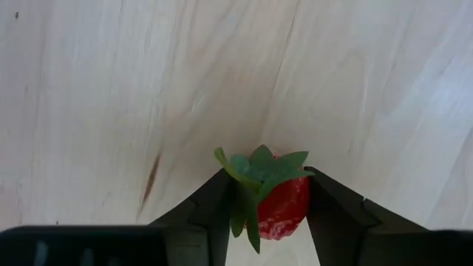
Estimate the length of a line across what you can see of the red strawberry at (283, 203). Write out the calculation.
Real size: about 2.0 cm
Opposite edges: (283, 182), (283, 236)
Size in the image = 236 - 182 = 54 px
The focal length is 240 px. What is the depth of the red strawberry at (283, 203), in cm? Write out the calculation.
Depth = focal length * real size / size in the image = 240 * 2.0 / 54 = 8.9 cm
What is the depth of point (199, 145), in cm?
9.9
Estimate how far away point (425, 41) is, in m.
0.097
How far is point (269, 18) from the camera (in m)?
0.090
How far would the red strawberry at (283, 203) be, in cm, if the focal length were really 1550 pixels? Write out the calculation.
Depth = focal length * real size / size in the image = 1550 * 2.0 / 54 = 57.4 cm
